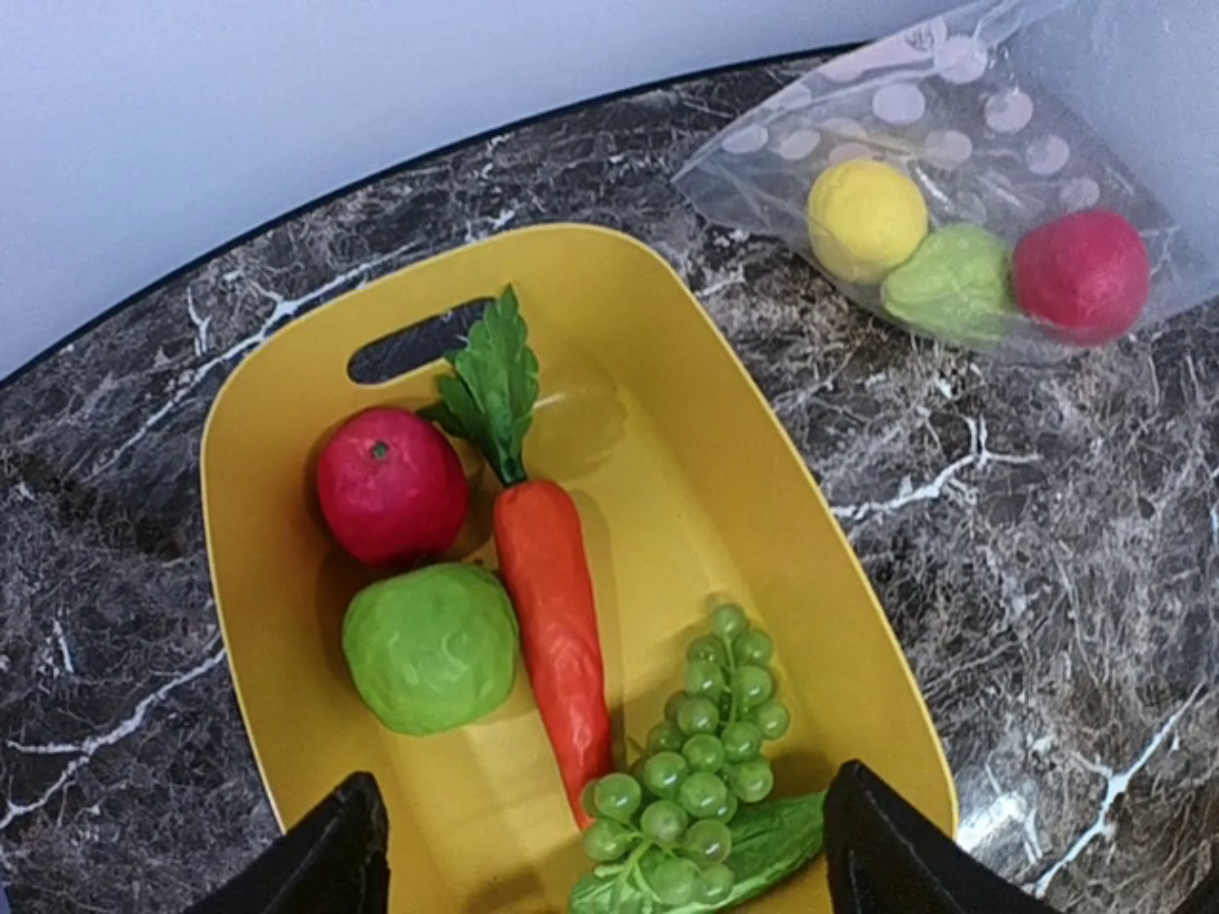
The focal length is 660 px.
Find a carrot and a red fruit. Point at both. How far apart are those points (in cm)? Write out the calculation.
Carrot: at (488, 395), depth: about 29.6 cm
Red fruit: at (391, 476), depth: about 27.7 cm
Difference in the image plane: about 5.5 cm
Depth difference = 29.6 - 27.7 = 1.9 cm
Total distance = sqrt(difference in the image plane^2 + depth difference^2) = sqrt(5.5^2 + 1.9^2) = 5.8 cm
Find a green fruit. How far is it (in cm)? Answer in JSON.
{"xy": [429, 633], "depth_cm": 24.3}
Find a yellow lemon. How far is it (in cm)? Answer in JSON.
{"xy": [869, 185], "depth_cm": 30.7}
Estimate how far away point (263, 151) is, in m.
0.41
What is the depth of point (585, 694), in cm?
27.1
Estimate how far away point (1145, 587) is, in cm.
30.0
